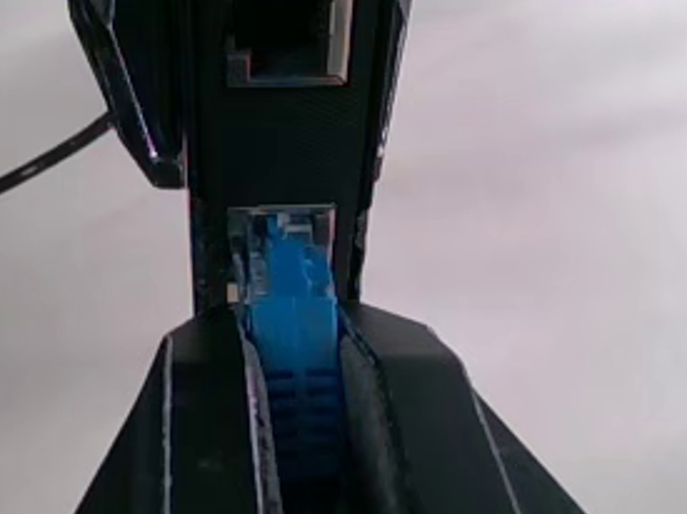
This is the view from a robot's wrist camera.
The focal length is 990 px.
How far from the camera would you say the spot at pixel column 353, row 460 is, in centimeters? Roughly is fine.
The camera is 8 centimeters from the spot at pixel column 353, row 460.
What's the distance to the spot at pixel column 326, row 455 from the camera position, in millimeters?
Somewhere near 81 millimeters.
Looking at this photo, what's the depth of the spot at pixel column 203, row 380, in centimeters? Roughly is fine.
Approximately 7 centimeters.
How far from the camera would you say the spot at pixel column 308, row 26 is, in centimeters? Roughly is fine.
Roughly 9 centimeters.
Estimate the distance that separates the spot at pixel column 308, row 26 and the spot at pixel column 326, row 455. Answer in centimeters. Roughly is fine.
About 4 centimeters.
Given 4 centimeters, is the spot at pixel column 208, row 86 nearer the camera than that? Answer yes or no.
No
